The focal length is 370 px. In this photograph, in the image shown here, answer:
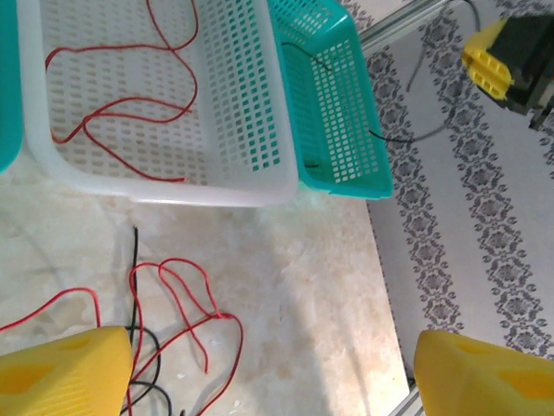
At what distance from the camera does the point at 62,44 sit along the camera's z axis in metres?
0.345

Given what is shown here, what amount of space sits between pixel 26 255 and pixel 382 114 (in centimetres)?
72.3

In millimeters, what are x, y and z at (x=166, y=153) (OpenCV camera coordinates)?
(-123, -61, 408)

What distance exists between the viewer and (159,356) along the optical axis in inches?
13.66

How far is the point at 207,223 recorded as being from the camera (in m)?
0.436

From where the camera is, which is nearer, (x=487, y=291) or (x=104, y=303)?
(x=104, y=303)

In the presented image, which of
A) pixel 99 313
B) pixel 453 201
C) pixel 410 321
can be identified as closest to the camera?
pixel 99 313

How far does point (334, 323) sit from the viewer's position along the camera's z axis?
1.883 ft

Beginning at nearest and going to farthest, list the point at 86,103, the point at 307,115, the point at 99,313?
the point at 99,313, the point at 86,103, the point at 307,115

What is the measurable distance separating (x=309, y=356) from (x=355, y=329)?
0.135m

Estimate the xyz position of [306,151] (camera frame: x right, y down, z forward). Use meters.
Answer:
(0.050, -0.097, 0.629)

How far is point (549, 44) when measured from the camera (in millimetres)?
322

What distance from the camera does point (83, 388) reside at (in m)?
0.069

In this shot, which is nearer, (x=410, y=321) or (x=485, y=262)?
(x=485, y=262)

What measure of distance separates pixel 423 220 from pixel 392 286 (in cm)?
15.8

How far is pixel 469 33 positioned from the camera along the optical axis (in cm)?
69.6

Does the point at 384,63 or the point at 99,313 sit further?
the point at 384,63

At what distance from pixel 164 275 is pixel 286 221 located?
0.222 m

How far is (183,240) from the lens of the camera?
1.327ft

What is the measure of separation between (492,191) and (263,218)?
447 mm

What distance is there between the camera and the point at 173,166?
0.410 metres

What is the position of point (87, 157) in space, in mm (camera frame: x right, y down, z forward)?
(-177, -47, 338)

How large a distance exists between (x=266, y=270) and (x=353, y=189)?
0.531 feet
